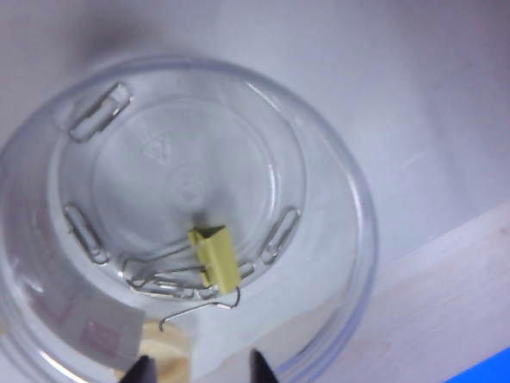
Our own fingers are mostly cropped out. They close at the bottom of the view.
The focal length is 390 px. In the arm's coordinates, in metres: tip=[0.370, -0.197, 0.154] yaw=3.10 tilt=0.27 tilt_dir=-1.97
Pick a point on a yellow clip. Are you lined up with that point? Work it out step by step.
Yellow clip: at (212, 243)
Where the gripper would land: (203, 265)
Gap right in the image ≈ 0.004 m
Gap up in the image ≈ 0.009 m
Image right, in the arm's axes = (cos(yaw), sin(yaw)) = (cos(3.10), sin(3.10)) = (-0.999, 0.042)
Image up, in the arm's axes = (-sin(yaw), cos(yaw)) = (-0.042, -0.999)
Move = gap right × image right + gap up × image up = 0.004 × (-0.999, 0.042) + 0.009 × (-0.042, -0.999) = (-0.004, -0.009) m
Goal = tip + move = (0.370, -0.197) + (-0.004, -0.009) = (0.366, -0.206) m
Length of the move = √((-0.004)² + (-0.009)²) = 0.010 m
Lined up (within 0.02 m)? 0.010 < 0.02, so yes
